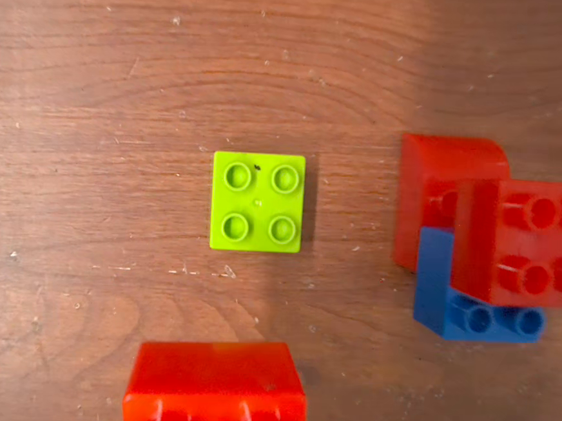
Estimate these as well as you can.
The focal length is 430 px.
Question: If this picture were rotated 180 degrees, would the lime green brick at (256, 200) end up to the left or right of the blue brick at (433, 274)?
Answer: right

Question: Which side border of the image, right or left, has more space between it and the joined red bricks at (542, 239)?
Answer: left

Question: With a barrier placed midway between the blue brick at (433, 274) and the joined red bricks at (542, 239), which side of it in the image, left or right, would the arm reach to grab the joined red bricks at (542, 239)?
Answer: right

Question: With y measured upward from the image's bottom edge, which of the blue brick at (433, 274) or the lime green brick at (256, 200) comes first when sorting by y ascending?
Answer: the blue brick

